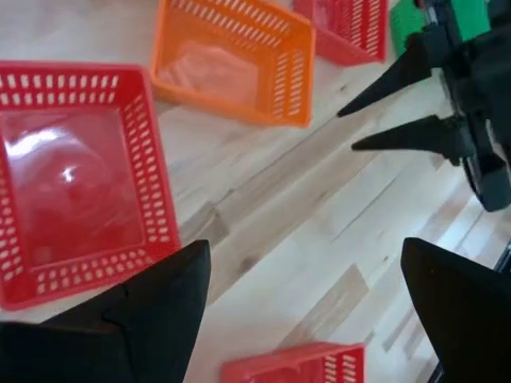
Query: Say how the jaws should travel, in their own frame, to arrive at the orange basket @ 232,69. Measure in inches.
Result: left: 2.2in, up: 2.2in, forward: 11.5in
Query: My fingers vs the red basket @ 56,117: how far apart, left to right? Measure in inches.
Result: left: 7.2in
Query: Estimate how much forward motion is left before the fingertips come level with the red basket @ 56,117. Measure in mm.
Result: 180mm
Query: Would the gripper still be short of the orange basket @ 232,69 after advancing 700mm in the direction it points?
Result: no
